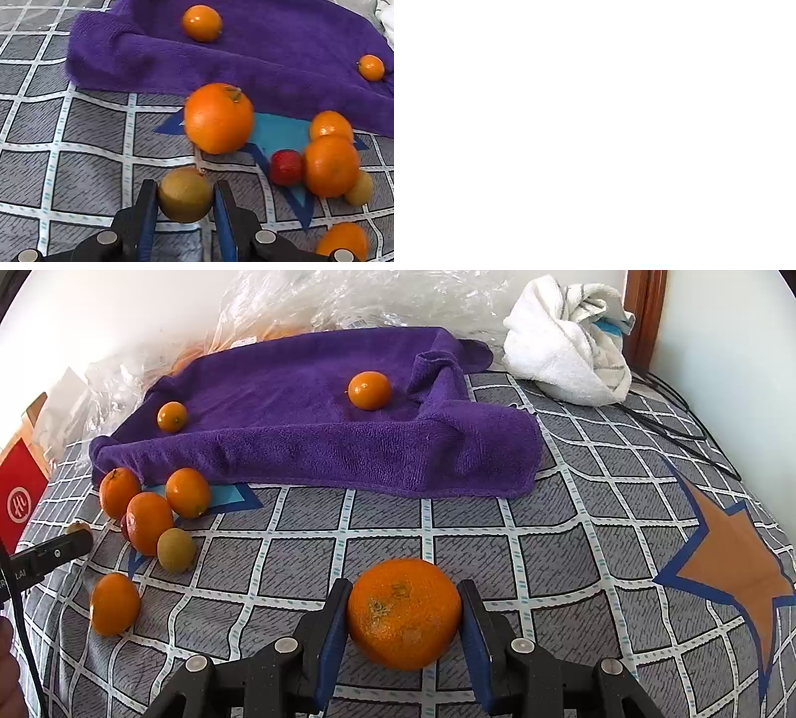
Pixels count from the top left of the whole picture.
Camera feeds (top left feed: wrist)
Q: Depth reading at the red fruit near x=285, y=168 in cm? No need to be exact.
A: roughly 14 centimetres
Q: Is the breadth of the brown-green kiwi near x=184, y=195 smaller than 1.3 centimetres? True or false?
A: false
